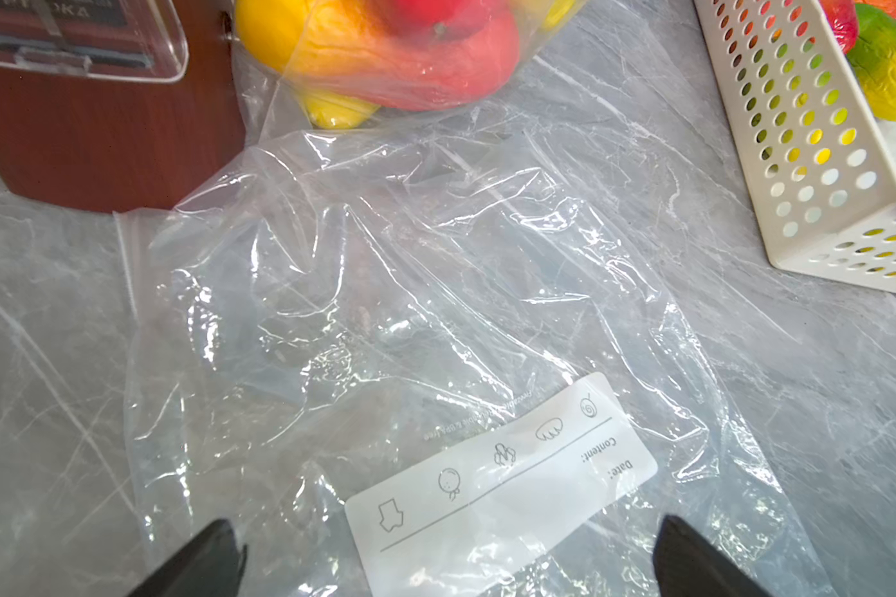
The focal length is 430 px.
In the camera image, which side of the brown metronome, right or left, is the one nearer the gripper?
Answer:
Right
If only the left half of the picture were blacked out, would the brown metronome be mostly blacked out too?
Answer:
Yes
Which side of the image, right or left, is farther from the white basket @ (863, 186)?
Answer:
Left
